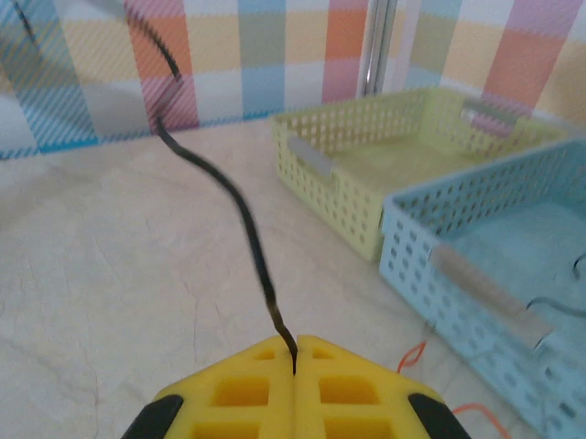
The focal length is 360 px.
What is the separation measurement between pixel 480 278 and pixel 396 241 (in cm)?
8.1

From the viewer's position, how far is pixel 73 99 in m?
0.556

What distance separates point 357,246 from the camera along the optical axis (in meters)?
0.355

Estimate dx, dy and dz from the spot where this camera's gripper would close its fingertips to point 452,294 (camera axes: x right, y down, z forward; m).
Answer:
(0.113, 0.016, 0.157)

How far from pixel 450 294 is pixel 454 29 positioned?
511 mm

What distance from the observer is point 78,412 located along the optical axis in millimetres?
233

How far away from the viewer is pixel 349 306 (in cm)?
30.7

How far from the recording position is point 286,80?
69.6 centimetres

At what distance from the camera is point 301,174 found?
40.4 centimetres

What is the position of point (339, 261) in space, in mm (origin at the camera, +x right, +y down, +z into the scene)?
(49, 40, 353)

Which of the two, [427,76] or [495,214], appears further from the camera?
[427,76]

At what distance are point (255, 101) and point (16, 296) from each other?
1.687ft

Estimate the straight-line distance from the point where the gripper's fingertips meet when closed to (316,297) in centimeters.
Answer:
22.6

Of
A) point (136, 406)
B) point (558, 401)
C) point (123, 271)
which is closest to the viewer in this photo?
point (558, 401)

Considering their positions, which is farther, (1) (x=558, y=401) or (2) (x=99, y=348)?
(2) (x=99, y=348)

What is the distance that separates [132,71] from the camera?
1.869ft

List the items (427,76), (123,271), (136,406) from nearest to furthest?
(136,406) → (123,271) → (427,76)

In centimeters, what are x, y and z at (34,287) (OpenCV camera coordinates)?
(-22.6, 6.0, 31.7)

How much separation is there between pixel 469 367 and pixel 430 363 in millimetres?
28

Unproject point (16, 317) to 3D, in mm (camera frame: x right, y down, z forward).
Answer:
(-222, 79, 291)

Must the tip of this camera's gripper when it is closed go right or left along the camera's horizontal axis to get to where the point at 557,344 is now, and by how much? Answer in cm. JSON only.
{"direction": "right", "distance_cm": 13.7}

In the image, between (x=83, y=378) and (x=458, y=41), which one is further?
(x=458, y=41)

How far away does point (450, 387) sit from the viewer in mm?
251

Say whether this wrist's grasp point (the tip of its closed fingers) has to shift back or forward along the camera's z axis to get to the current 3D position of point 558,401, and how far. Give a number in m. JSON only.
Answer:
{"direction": "forward", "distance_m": 0.108}

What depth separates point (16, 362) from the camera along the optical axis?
26.0 cm

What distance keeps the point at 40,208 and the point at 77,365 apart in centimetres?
23.6

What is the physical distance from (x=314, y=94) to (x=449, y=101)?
296mm
